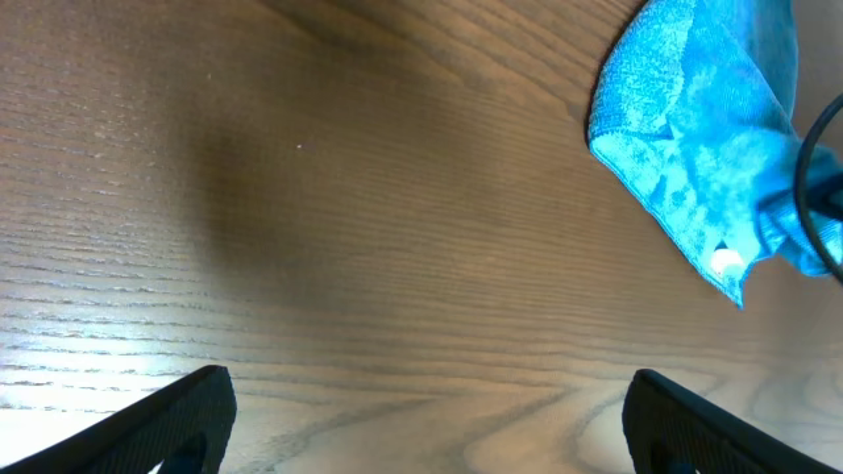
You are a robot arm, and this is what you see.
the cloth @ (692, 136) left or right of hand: right
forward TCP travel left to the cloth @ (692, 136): 26.3 cm
